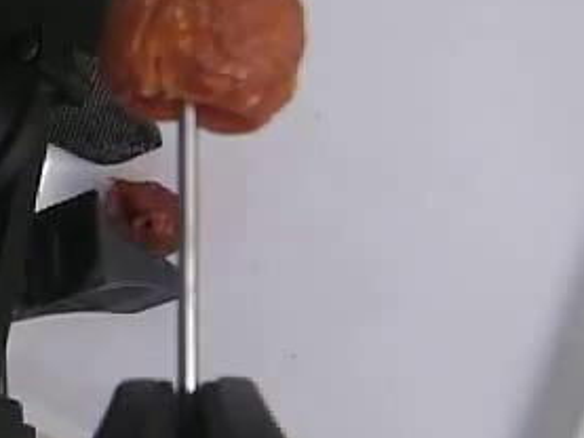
Input: Quick one: point (123, 203) nearer the lens than point (24, 24)?
Output: no
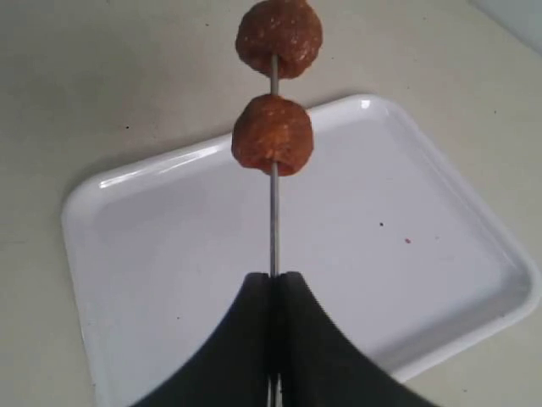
Input: Quick one: the white tray at pixel (153, 254) nearer the lens than the dates at pixel (273, 135)?
Output: no
